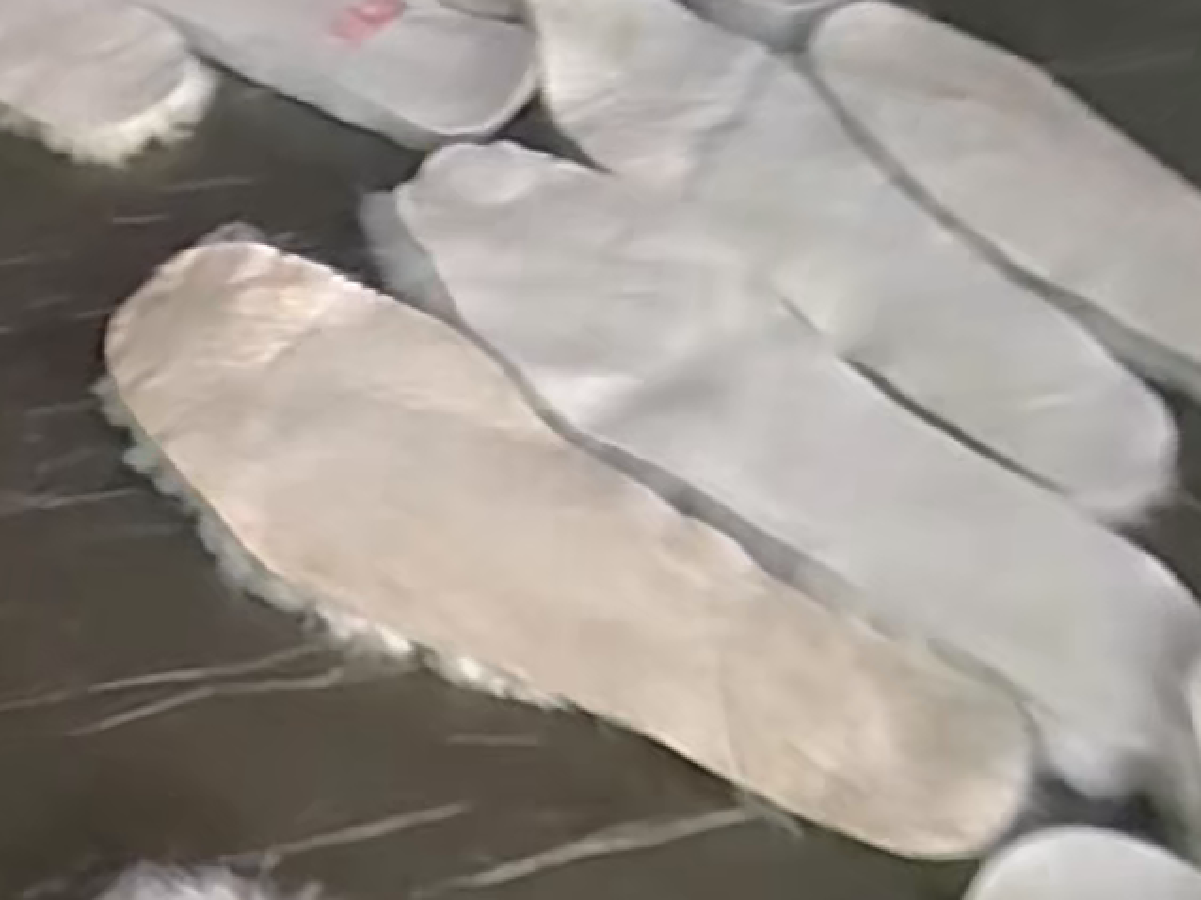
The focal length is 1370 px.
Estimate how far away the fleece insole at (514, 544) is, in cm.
35.1
